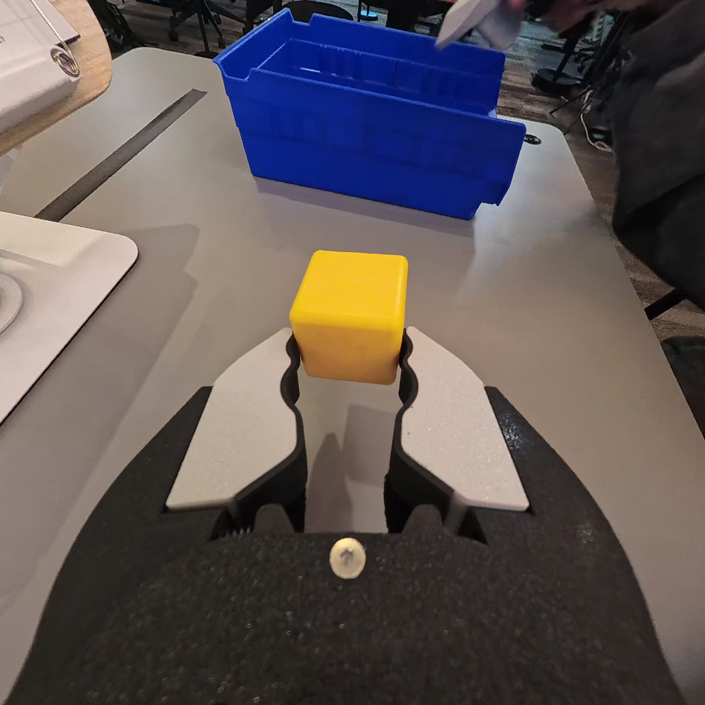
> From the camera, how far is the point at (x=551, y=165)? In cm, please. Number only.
44.2
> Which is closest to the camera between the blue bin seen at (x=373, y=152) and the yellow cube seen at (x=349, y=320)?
yellow cube
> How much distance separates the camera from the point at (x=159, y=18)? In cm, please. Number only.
270.5
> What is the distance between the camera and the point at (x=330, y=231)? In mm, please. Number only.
313
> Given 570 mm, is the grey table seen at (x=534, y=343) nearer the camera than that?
yep
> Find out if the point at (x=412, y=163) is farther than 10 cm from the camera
yep
